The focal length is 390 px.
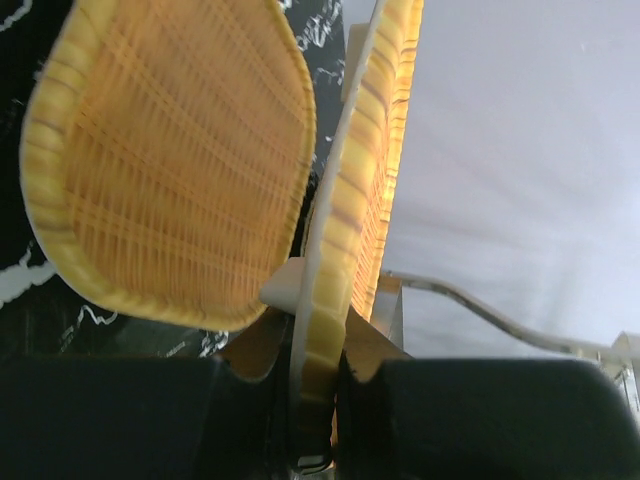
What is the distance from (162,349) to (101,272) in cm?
8.6

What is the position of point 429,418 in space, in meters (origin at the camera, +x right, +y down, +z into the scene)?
(0.010, 0.017, 0.038)

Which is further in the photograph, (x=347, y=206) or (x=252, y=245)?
(x=252, y=245)

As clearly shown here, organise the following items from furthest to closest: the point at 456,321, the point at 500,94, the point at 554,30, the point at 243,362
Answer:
the point at 456,321 → the point at 500,94 → the point at 554,30 → the point at 243,362

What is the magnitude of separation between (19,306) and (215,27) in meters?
0.160

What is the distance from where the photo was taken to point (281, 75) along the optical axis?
26.8 centimetres

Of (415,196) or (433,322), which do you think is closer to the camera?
(415,196)

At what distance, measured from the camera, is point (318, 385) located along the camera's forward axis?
0.080 meters

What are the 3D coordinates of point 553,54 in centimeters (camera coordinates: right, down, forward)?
(22.6, -18.5, 37.6)

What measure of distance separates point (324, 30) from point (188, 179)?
25.7 cm

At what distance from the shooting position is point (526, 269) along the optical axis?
0.562 metres

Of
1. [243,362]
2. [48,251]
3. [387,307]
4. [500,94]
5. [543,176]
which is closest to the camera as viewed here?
[243,362]

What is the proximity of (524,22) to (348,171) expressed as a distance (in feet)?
1.292

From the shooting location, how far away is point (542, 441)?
30 millimetres

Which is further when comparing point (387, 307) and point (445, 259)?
point (445, 259)

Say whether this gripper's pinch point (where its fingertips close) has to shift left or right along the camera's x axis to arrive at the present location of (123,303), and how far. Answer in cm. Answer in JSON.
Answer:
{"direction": "left", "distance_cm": 7.8}

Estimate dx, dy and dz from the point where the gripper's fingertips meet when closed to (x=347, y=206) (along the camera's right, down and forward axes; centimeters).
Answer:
(0.7, -2.7, -7.0)

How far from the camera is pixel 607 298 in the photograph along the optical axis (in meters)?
0.545

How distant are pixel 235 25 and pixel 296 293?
0.595ft

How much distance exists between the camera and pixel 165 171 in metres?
0.188

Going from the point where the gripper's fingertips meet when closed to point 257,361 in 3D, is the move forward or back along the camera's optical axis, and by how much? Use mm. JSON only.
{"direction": "back", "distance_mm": 73}

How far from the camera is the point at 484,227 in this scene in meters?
0.537

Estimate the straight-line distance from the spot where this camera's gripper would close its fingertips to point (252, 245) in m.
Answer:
0.127

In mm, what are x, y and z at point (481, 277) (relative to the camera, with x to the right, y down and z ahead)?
(248, 52, 601)

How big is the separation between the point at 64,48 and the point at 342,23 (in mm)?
367

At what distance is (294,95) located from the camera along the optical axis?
0.286 metres

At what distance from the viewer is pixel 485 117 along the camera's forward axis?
438mm
